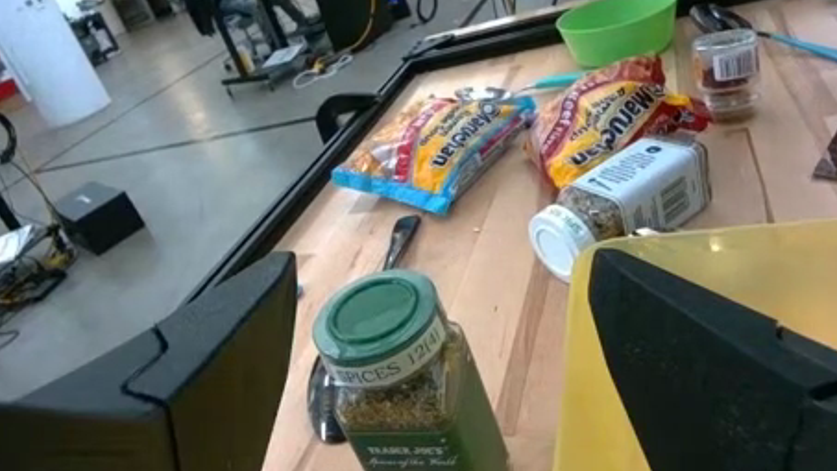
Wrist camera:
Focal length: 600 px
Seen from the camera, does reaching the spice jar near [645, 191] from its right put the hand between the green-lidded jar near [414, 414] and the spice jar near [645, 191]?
No.
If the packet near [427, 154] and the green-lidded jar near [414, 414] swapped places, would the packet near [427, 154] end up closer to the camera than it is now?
Yes.
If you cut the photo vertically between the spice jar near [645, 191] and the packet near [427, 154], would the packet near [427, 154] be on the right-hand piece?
No.
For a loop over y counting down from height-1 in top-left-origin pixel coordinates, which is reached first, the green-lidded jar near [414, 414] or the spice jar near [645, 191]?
The green-lidded jar.
